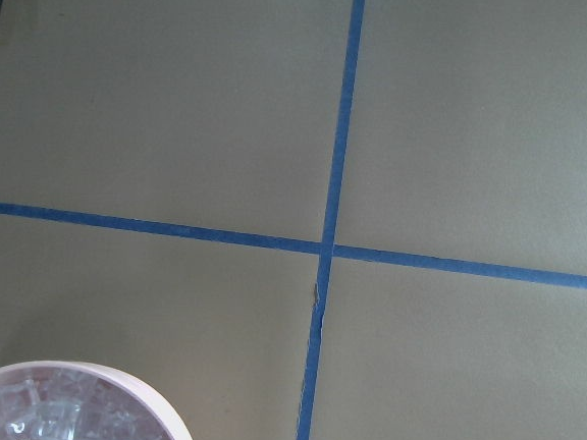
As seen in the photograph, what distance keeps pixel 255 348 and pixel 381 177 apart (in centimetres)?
17.5

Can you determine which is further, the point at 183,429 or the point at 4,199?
the point at 4,199

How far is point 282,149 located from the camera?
399mm

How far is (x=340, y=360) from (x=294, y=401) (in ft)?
0.17

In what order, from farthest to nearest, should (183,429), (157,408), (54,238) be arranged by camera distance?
(54,238) → (183,429) → (157,408)

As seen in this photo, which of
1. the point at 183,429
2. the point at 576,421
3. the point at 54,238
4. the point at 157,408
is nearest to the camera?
the point at 157,408

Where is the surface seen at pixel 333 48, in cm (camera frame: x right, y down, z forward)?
(3.5, -14.7, 40.5)

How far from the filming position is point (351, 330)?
38.0cm

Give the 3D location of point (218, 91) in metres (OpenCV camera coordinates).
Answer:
(-0.065, -0.111, 0.408)

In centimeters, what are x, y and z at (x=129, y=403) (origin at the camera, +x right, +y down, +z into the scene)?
(-11.6, 13.1, 33.4)

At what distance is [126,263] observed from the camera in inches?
15.64

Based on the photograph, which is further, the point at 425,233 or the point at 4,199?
the point at 4,199

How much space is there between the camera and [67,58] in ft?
1.38

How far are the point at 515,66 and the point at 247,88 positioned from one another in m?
0.23

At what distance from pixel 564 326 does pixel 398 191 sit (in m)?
0.17

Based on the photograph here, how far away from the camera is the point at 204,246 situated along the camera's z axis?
0.40 m

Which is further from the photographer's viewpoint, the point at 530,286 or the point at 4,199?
the point at 4,199

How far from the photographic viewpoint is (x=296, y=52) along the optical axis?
0.41 metres

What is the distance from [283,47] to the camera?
0.41m

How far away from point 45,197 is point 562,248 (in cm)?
43.3

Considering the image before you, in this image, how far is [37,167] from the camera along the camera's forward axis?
0.41 metres

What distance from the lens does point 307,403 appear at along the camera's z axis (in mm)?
376

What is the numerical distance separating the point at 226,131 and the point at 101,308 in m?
0.18
